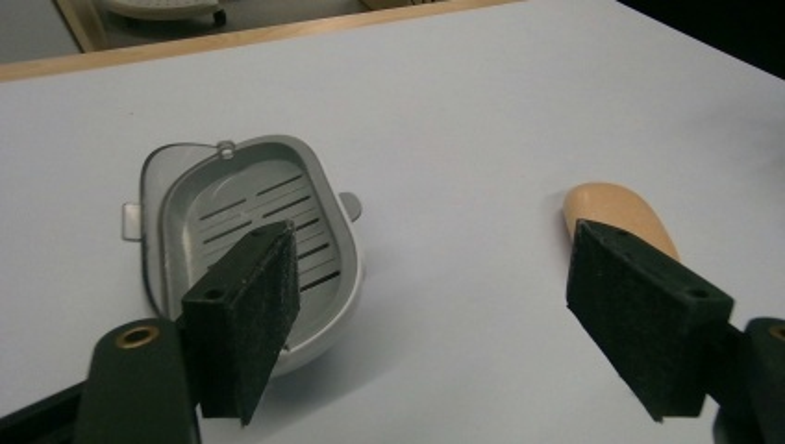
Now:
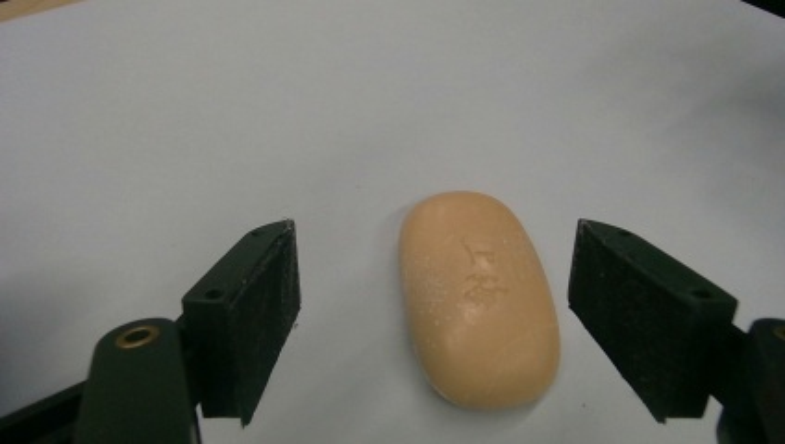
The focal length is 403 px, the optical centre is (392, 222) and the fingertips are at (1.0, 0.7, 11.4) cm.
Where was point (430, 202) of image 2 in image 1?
[580, 188]
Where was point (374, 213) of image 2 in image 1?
[534, 196]
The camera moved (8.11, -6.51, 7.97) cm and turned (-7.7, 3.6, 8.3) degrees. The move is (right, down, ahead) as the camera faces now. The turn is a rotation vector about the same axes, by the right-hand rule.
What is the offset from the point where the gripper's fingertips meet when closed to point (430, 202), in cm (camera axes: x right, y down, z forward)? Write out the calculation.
Match in image 1: (580, 188)
Lens distortion: small
With the camera's turn undone = (580, 188) rotated by (7.7, -3.6, -8.3) degrees = (544, 109)
Disparity in x = 544 - 430 = 114 px
Pixels from centre = 544 - 392 = 152 px
Depth = (focal length * move right - pixels from centre * move ahead) / disparity = (403 * 8.11 - 152 * 7.97) / 114 = (3268.33 - 1211.44) / 114 = 2056.89 / 114 = 18.0 cm
Right of the camera = (x - centre x) * depth / focal length = (430 - 392) * 18.0 / 403 = 1.7 cm
Down from the camera = (y - centre y) * depth / focal length = (202 - 222) * 18.0 / 403 = -0.9 cm
Offset = (right, down, depth) - fingertips = (1.7, -0.9, 18.0) - (1.0, 0.7, 11.4) = (0.7, -1.6, 6.6) cm
Is that point where the fingertips would close? no
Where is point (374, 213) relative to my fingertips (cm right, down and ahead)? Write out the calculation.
Match in image 1: (534, 196)
Lens distortion: small
With the camera's turn undone = (534, 196) rotated by (7.7, -3.6, -8.3) degrees = (500, 123)
Disparity in x = 500 - 374 = 126 px
Pixels from centre = 500 - 392 = 108 px
Depth = (focal length * move right - pixels from centre * move ahead) / disparity = (403 * 8.11 - 108 * 7.97) / 126 = (3268.33 - 860.76) / 126 = 2407.57 / 126 = 19.1 cm
Right of the camera = (x - centre x) * depth / focal length = (374 - 392) * 19.1 / 403 = -0.9 cm
Down from the camera = (y - centre y) * depth / focal length = (213 - 222) * 19.1 / 403 = -0.4 cm
Offset = (right, down, depth) - fingertips = (-0.9, -0.4, 19.1) - (1.0, 0.7, 11.4) = (-1.9, -1.1, 7.7) cm
Is that point where the fingertips would close? no
